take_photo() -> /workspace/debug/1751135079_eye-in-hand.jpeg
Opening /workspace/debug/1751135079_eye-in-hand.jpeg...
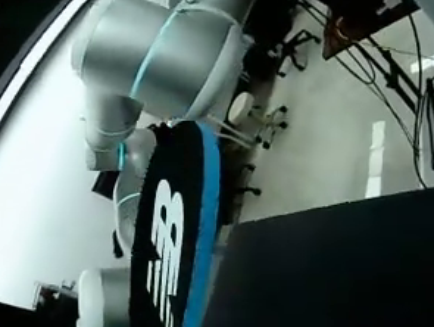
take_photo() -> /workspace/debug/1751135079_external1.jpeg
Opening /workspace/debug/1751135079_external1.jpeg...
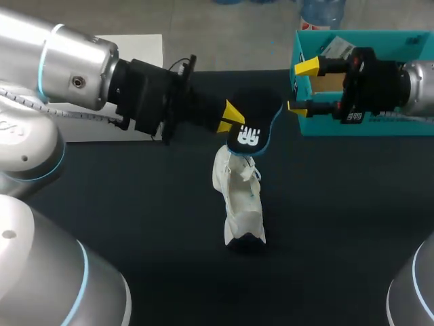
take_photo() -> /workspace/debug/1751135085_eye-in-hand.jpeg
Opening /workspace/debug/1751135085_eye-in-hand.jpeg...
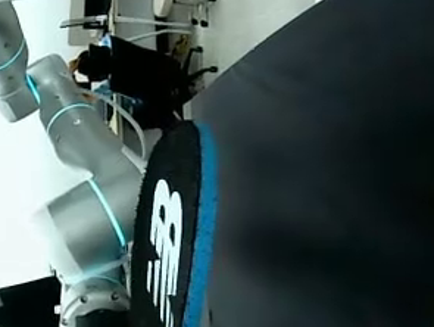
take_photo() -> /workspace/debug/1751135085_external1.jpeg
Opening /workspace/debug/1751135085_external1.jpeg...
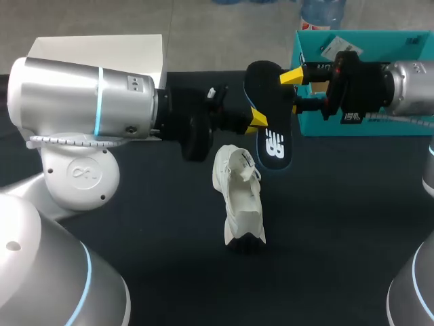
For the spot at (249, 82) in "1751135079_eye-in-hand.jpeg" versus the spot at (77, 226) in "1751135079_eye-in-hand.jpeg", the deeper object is the spot at (249, 82) in "1751135079_eye-in-hand.jpeg".
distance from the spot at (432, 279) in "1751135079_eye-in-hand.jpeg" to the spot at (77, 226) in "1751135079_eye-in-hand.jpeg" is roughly 3.08 m
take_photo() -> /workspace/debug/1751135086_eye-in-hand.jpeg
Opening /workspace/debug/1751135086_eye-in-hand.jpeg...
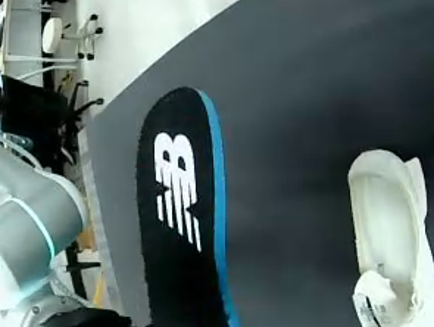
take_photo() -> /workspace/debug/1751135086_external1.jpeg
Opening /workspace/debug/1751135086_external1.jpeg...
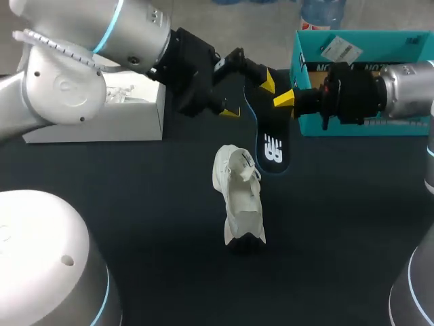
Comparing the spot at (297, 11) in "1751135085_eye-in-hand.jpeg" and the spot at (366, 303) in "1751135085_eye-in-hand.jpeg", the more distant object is the spot at (297, 11) in "1751135085_eye-in-hand.jpeg".
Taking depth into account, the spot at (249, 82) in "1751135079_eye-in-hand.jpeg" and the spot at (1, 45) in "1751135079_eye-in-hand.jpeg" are 3.19 m apart.
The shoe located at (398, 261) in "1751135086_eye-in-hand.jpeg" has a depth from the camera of 0.29 m.
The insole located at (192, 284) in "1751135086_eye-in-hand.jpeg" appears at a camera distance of 0.13 m.
